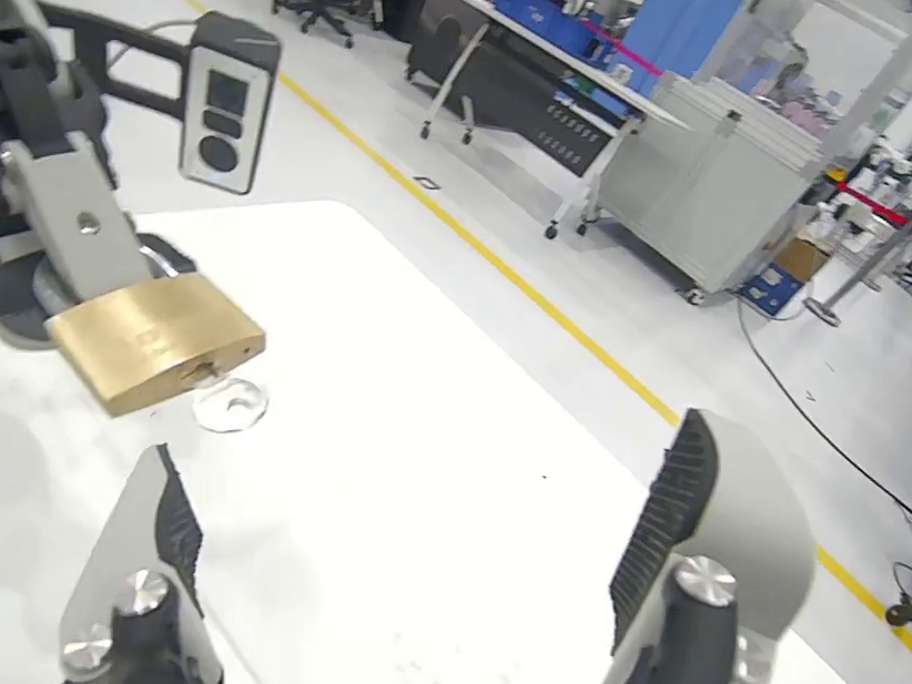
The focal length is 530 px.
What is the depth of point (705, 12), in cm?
474.3
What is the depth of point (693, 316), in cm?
252.1
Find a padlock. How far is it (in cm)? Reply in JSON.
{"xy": [155, 339], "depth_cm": 14.1}
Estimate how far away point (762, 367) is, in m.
2.410
